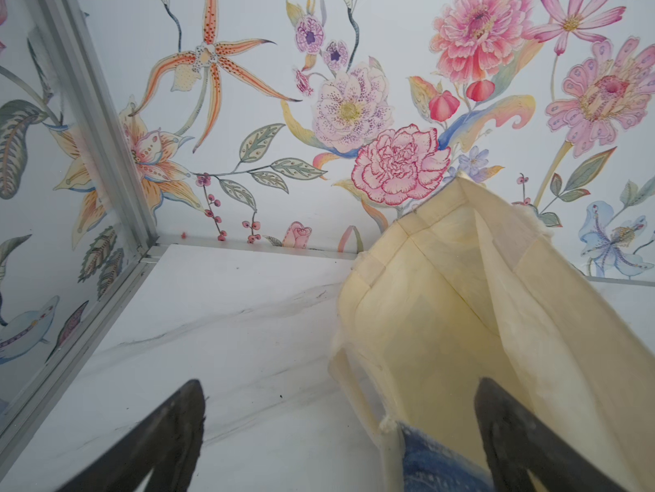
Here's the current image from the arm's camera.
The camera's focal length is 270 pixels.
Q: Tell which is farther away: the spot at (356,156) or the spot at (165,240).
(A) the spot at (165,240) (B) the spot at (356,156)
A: A
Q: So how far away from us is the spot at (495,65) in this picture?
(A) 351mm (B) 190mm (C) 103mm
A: A
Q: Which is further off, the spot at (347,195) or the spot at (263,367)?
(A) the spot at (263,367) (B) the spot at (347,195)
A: B
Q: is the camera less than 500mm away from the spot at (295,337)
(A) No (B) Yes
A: B
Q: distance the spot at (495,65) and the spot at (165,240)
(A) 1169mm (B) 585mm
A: B
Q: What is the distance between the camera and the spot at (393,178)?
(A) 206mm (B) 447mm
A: B
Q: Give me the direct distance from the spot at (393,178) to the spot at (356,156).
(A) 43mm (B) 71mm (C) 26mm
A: B
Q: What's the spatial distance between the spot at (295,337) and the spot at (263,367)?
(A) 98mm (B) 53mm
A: B
